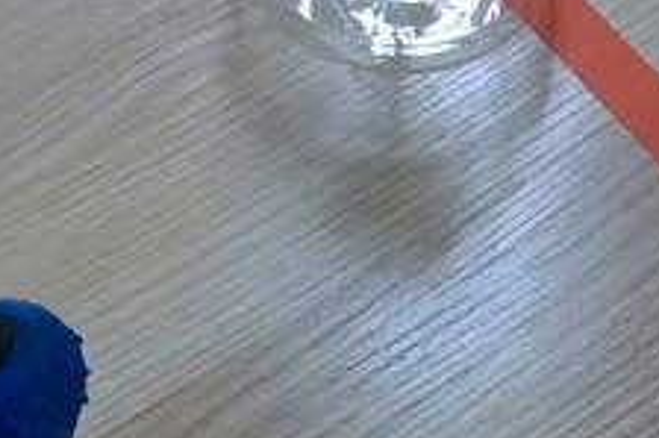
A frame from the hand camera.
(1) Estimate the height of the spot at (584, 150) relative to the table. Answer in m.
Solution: 0.00 metres
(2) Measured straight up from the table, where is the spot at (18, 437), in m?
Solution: 0.18 metres
